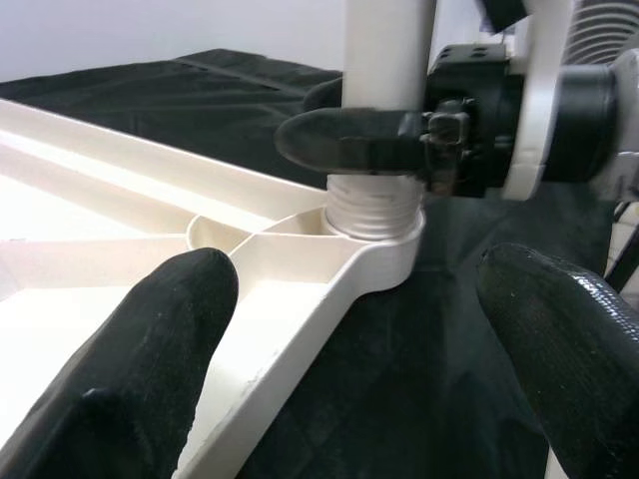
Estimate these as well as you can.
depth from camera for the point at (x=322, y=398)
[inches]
I'd say 6.9 in.
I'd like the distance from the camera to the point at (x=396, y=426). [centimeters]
Around 16.5 cm.
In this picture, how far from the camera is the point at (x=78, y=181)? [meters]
About 0.272 m from the camera.
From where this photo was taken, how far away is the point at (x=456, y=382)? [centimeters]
It's roughly 18.1 cm from the lens.
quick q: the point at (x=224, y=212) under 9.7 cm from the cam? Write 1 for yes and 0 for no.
0
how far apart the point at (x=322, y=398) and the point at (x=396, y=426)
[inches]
Around 1.3 in.
